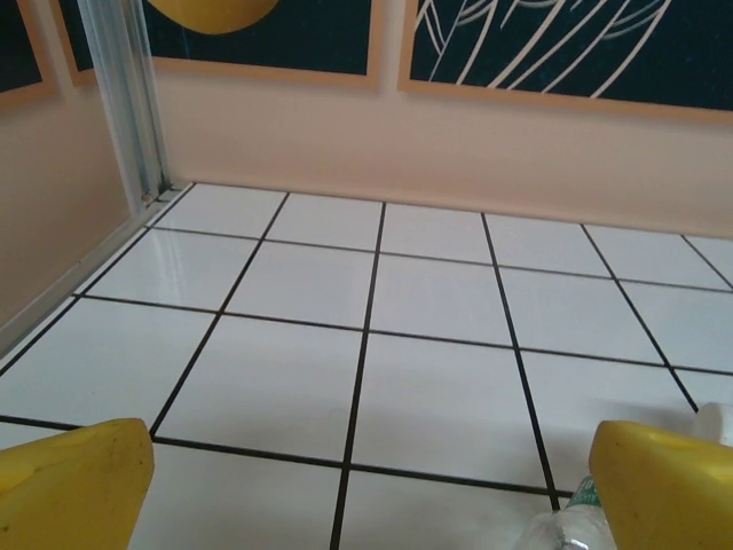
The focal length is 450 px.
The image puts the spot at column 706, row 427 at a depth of 210mm.
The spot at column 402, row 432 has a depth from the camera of 238mm.
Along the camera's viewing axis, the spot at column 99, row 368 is 260mm out.
